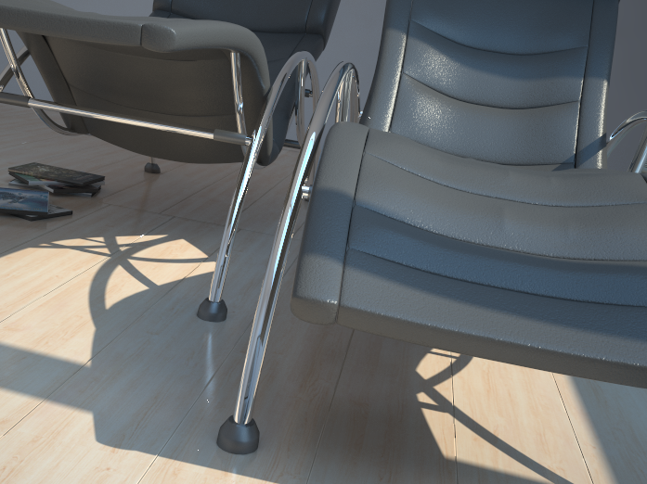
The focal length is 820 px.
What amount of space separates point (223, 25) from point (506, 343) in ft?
3.37

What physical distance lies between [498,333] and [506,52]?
5.00 ft

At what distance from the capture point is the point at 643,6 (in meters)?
4.78

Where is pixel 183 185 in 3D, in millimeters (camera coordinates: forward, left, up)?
(3589, 615, 247)

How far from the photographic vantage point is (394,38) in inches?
96.6

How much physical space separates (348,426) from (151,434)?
1.25 ft

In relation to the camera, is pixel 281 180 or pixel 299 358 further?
pixel 281 180

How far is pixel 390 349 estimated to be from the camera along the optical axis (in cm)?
204

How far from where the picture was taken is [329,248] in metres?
1.28

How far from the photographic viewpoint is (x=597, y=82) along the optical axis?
2.38 meters

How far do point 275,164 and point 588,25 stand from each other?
2361 mm

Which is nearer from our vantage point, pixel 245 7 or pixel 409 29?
pixel 409 29

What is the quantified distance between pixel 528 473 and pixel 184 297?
101 centimetres

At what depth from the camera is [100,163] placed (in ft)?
12.4

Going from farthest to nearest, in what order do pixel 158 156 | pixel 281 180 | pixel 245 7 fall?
pixel 281 180
pixel 245 7
pixel 158 156

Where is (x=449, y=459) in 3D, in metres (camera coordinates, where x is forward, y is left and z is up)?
(1.53, -0.23, -0.40)

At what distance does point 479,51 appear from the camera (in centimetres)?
250

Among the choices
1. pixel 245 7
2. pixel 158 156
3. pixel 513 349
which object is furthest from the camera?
pixel 245 7

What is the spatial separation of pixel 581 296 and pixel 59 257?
1545 mm

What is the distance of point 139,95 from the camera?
2362mm

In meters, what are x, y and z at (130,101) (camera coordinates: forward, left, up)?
(2.41, 0.57, 0.42)

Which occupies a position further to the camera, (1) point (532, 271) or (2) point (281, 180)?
(2) point (281, 180)

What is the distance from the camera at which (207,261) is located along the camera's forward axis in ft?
8.27
